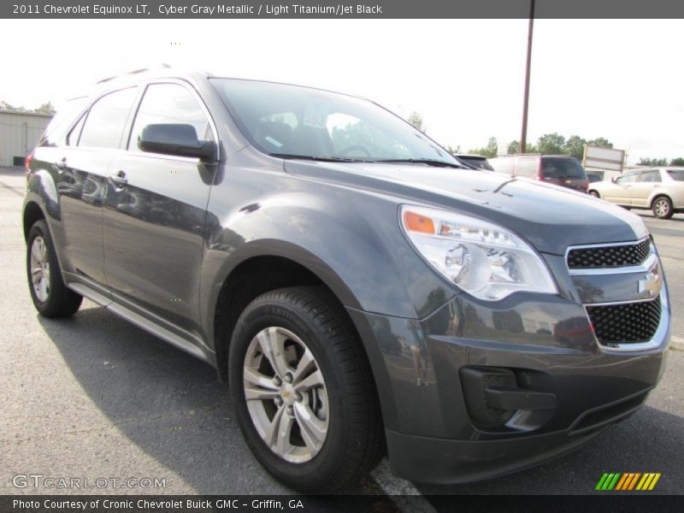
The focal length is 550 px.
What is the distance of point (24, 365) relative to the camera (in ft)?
11.3

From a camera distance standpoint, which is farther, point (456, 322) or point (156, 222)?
point (156, 222)

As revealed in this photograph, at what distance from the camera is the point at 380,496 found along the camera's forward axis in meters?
2.25

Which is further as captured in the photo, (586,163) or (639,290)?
(586,163)

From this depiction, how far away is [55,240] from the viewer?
13.2ft

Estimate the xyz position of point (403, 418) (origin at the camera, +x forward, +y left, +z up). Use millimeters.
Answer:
(1840, -204, -541)

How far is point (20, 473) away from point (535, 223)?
230 cm

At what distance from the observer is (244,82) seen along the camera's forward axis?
3.09 m

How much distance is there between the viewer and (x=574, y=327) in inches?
70.7

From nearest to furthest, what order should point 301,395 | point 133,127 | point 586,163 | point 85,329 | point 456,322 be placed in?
point 456,322 → point 301,395 → point 133,127 → point 85,329 → point 586,163

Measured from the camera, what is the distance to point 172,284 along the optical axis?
9.11ft

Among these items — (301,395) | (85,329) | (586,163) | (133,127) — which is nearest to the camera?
(301,395)

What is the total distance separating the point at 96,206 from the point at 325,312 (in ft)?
6.78

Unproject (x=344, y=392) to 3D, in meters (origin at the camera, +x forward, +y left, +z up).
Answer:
(1.92, -0.01, -0.47)

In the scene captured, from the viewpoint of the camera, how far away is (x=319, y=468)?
2.06 metres

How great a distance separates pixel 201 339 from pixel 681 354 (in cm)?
331

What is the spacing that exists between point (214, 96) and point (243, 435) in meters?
1.68

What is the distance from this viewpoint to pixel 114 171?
129 inches

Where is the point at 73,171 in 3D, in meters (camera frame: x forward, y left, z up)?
(3.75, 1.82, 0.58)

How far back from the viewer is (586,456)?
2.57 meters

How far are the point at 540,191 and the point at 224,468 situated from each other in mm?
1838

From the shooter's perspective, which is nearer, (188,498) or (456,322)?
(456,322)

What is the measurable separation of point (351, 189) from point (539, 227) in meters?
0.70
